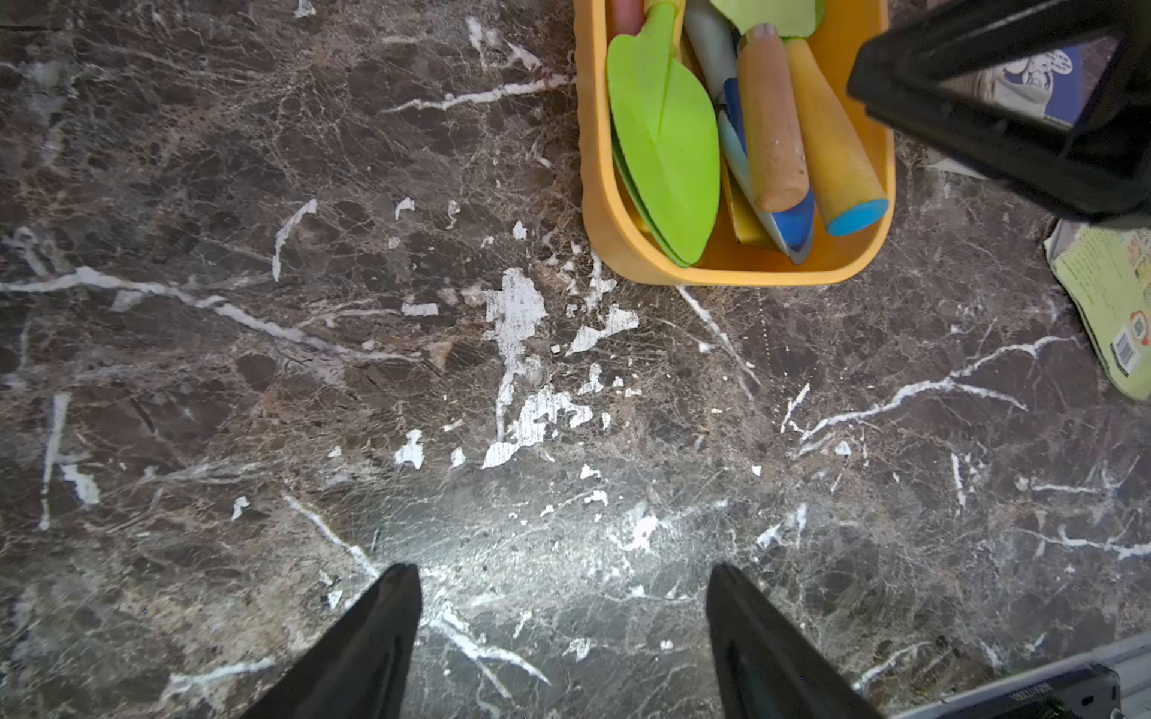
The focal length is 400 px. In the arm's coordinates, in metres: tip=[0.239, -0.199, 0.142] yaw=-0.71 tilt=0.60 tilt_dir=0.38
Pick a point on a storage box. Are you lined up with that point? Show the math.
Storage box: pixel (825, 263)
Spot straight below the gripper: (492, 469)
Error right in the picture ≈ 0.167 m
Error up in the picture ≈ 0.102 m
Picture right, in the arm's axes = (cos(yaw), sin(yaw)) = (cos(-0.71), sin(-0.71)) = (0.758, -0.652)
Picture up, in the arm's axes = (-sin(yaw), cos(yaw)) = (0.652, 0.758)
Move = error right * picture right + error up * picture up = 0.167 * (0.758, -0.652) + 0.102 * (0.652, 0.758) = (0.193, -0.032) m
New position = tip + move = (0.239, -0.199) + (0.193, -0.032) = (0.432, -0.231) m
Length of the move = sqrt(0.193^2 + (-0.032)^2) = 0.196 m
Lined up (within 0.02 m)? 0.196 >= 0.02, so no
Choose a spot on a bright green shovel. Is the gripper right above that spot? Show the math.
Bright green shovel: pixel (661, 103)
Spot straight below the gripper: (492, 469)
Error right in the picture ≈ 0.071 m
Error up in the picture ≈ 0.168 m
Picture right, in the arm's axes = (cos(yaw), sin(yaw)) = (cos(-0.71), sin(-0.71)) = (0.758, -0.652)
Picture up, in the arm's axes = (-sin(yaw), cos(yaw)) = (0.652, 0.758)
Move = error right * picture right + error up * picture up = 0.071 * (0.758, -0.652) + 0.168 * (0.652, 0.758) = (0.163, 0.081) m
New position = tip + move = (0.239, -0.199) + (0.163, 0.081) = (0.402, -0.118) m
Length of the move = sqrt(0.163^2 + 0.081^2) = 0.182 m
Lined up (within 0.02 m)? 0.182 >= 0.02, so no
